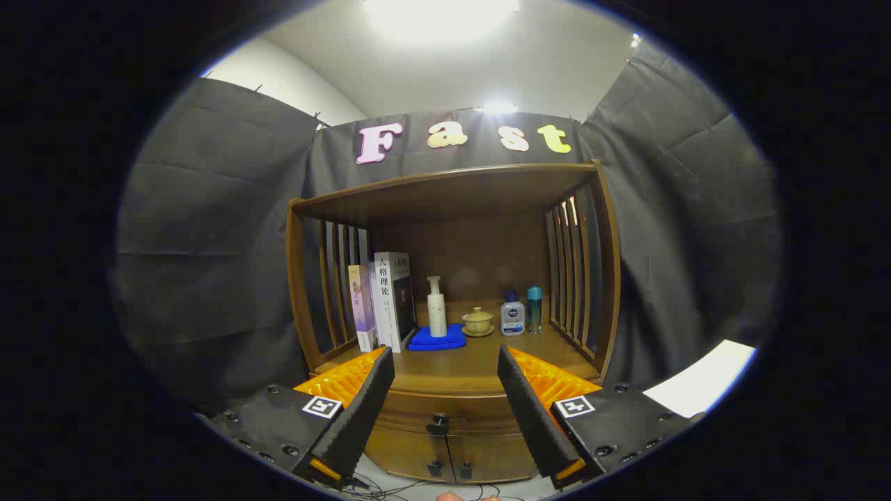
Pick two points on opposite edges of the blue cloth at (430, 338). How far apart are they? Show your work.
Physical size ≈ 12.7 cm
Opposite edges: (410, 341), (464, 335)
Size in the image = √((464 - 410)² + (341 - 335)²) = 54 px
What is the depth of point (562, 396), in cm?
7.6
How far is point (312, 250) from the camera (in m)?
0.948
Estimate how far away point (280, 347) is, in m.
0.689
